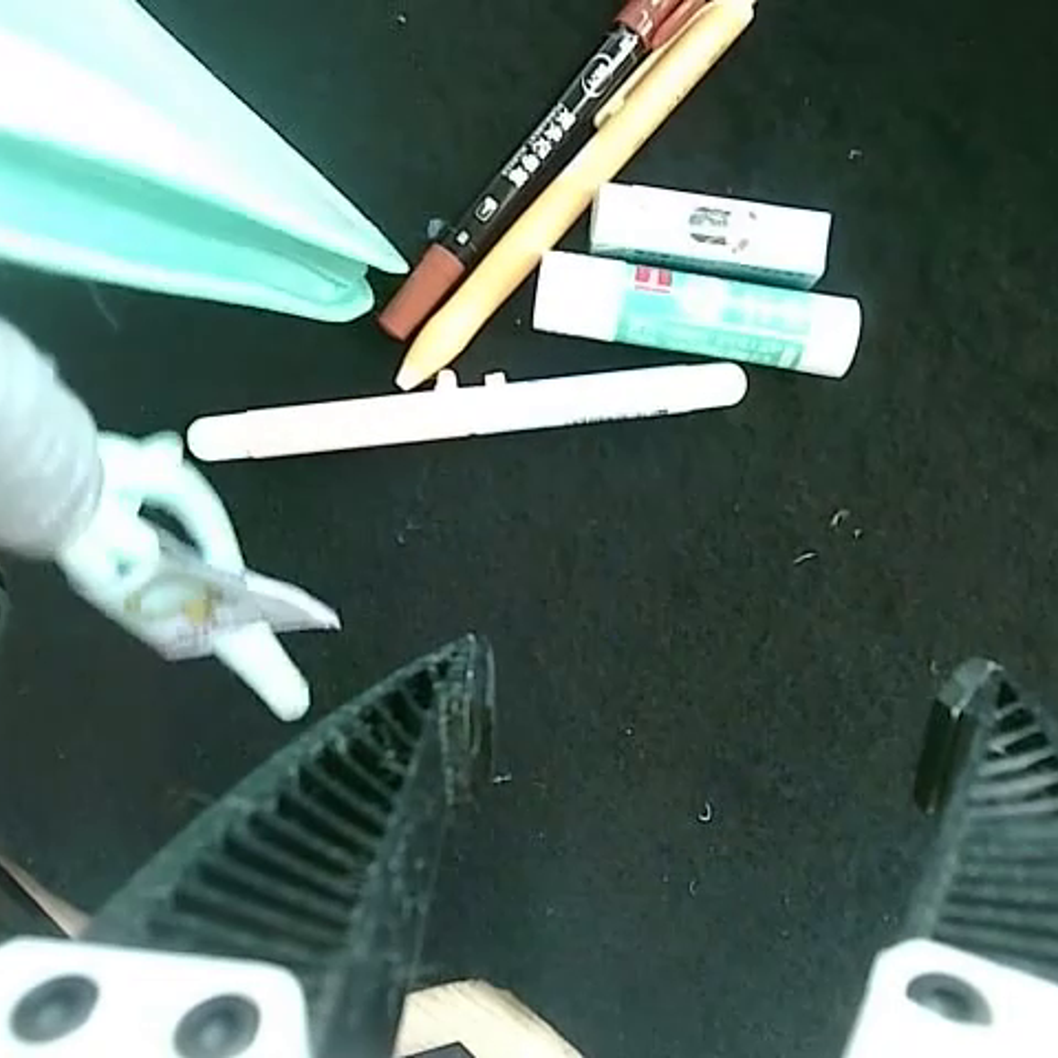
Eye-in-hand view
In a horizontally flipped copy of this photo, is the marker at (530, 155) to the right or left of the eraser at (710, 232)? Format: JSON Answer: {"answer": "right"}
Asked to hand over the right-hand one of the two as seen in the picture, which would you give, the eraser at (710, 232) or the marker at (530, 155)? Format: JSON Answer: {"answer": "the eraser"}
